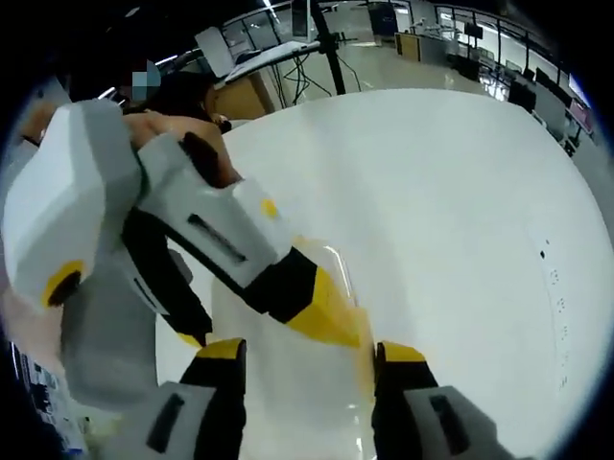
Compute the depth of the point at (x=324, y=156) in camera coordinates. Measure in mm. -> 294mm
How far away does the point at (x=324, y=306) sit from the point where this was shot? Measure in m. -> 0.081m
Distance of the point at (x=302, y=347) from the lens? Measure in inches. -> 6.9in
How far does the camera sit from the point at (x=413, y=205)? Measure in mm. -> 218mm
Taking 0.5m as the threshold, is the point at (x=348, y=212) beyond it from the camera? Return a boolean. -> False
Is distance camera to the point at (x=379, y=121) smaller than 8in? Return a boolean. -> False
